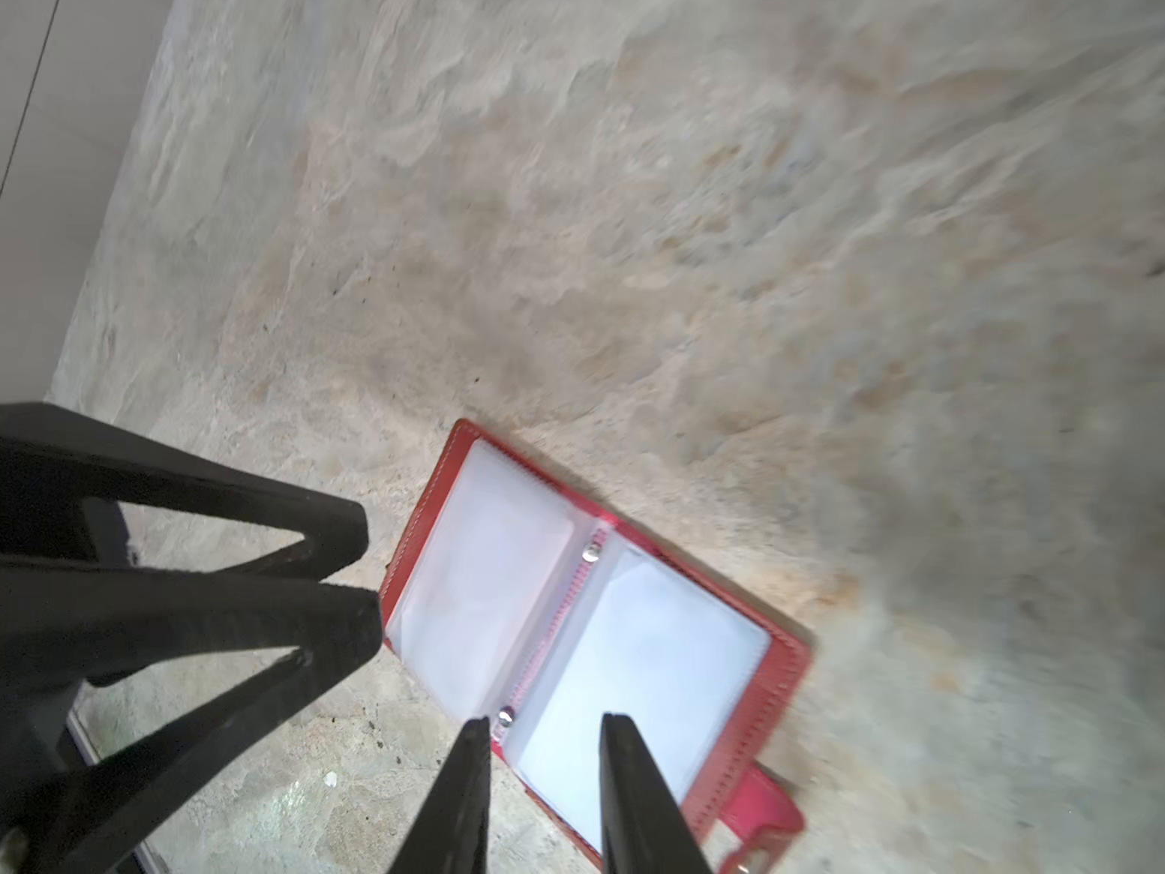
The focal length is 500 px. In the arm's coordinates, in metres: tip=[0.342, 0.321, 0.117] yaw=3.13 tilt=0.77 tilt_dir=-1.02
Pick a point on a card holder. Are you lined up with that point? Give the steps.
Card holder: pixel (629, 661)
Spot straight below the gripper: (663, 653)
Gap right in the picture ≈ -0.013 m
Gap up in the picture ≈ -0.003 m
Picture right, in the arm's axes = (cos(yaw), sin(yaw)) = (cos(3.13), sin(3.13)) = (-1.000, 0.012)
Picture up, in the arm's axes = (-sin(yaw), cos(yaw)) = (-0.012, -1.000)
Move = gap right × picture right + gap up × picture up = -0.013 × (-1.000, 0.012) + (-0.003) × (-0.012, -1.000) = (0.013, 0.003) m
New position = tip + move = (0.342, 0.321) + (0.013, 0.003) = (0.355, 0.324) m
Length of the move = √(0.013² + 0.003²) = 0.013 m
Lined up (within 0.02 m)? 0.013 < 0.02, so yes
